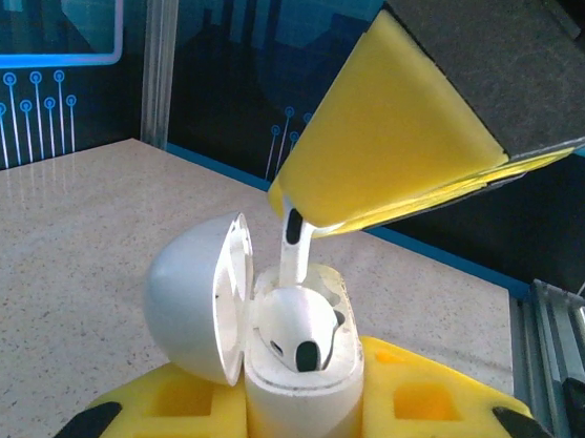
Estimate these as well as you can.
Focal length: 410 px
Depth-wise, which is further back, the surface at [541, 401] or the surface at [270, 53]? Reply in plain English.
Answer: It would be the surface at [270, 53].
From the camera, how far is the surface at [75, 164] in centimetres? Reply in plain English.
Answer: 64.6 centimetres, roughly.
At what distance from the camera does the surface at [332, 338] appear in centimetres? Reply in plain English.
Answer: Maybe 6.7 centimetres.
